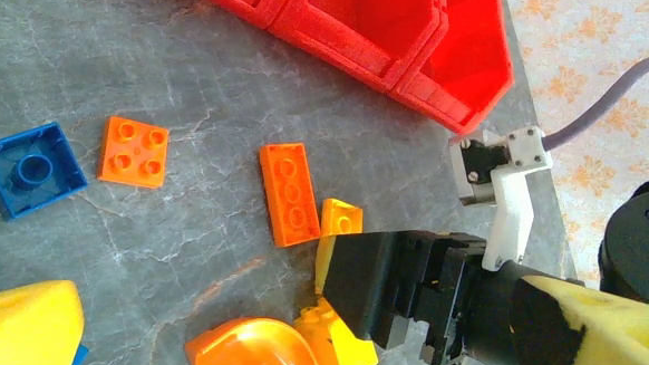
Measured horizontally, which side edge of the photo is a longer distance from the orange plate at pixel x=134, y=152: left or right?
right

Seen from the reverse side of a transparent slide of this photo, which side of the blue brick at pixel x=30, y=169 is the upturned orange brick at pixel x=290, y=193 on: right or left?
left

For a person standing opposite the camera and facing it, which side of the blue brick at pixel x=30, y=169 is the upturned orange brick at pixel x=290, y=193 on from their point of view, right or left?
left

